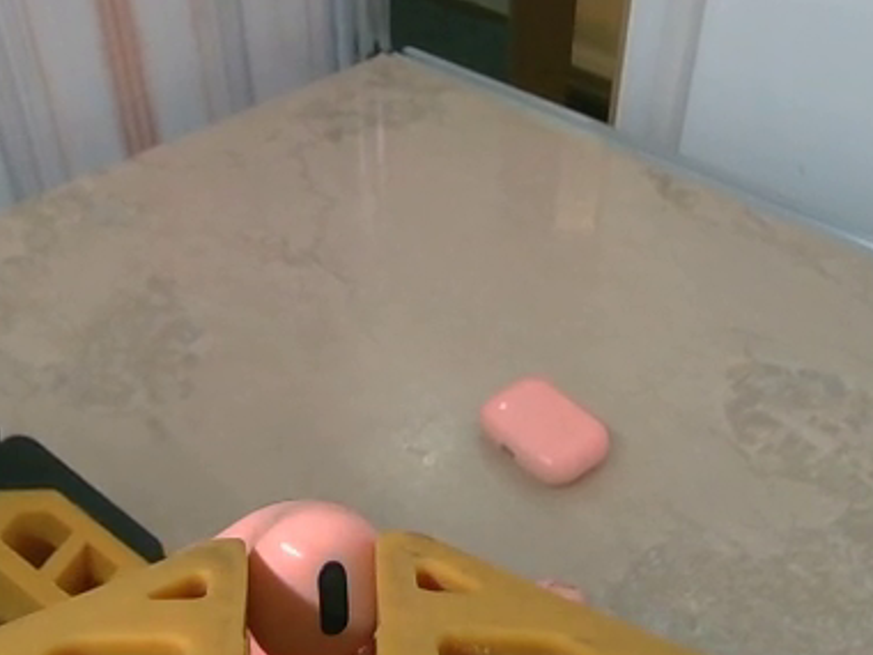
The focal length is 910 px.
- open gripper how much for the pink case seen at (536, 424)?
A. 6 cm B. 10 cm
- A. 6 cm
